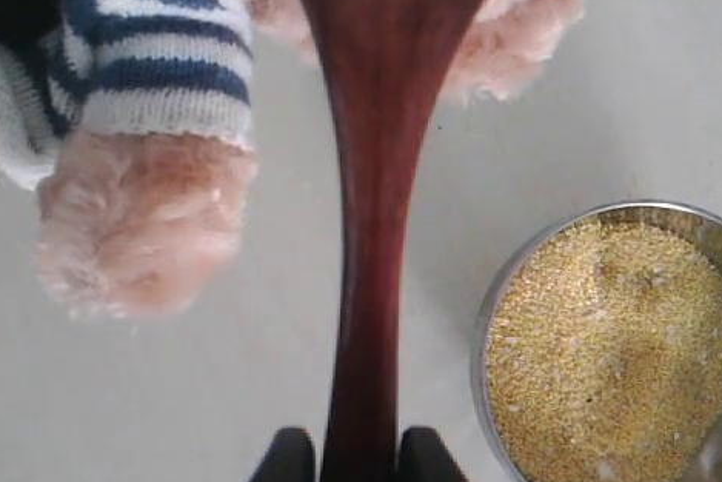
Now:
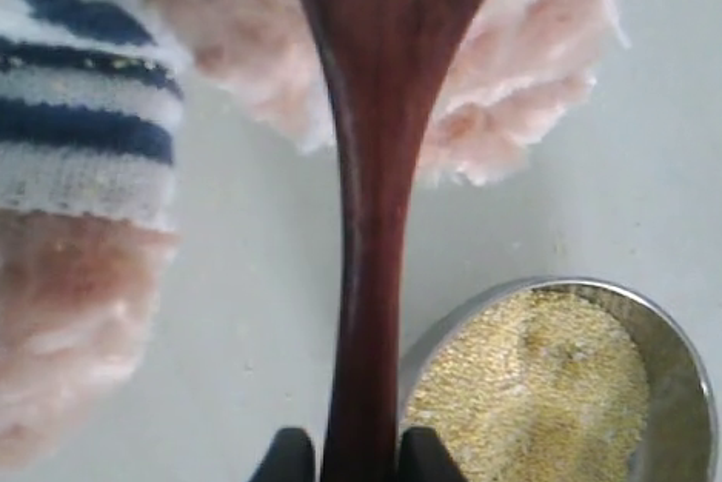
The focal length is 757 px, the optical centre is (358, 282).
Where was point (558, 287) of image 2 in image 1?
[626, 214]
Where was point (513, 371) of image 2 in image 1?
[592, 298]
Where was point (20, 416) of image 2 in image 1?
[156, 267]
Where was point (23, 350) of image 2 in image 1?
[148, 218]
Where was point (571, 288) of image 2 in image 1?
[640, 216]
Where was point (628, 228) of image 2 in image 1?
[702, 167]
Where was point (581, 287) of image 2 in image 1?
[649, 212]
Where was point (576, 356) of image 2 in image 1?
[655, 281]
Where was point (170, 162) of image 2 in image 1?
[244, 99]
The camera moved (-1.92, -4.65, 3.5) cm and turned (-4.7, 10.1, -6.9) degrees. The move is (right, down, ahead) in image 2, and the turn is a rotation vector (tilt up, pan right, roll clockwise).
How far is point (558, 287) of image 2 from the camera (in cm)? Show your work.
Match in image 1: (626, 214)
Lens distortion: small
Without the rotation = (626, 214) rotated by (4.7, -10.1, 6.9) degrees = (495, 179)
Shift in y = 179 - 287 = -108 px
Pixels from centre = 179 - 282 = -103 px
Depth = (focal length × move down - pixels from centre × move ahead) / shift = (757 × (-4.65) - (-103) × 3.5) / (-108) = (-3520.05 - (-360.5)) / (-108) = -3159.55 / (-108) = 29.3 cm
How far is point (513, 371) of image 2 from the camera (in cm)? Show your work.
Match in image 1: (592, 298)
Lens distortion: small
Without the rotation = (592, 298) rotated by (4.7, -10.1, 6.9) degrees = (452, 256)
Shift in y = 256 - 371 = -115 px
Pixels from centre = 256 - 282 = -26 px
Depth = (focal length × move down - pixels from centre × move ahead) / shift = (757 × (-4.65) - (-26) × 3.5) / (-115) = (-3520.05 - (-91)) / (-115) = -3429.05 / (-115) = 29.8 cm
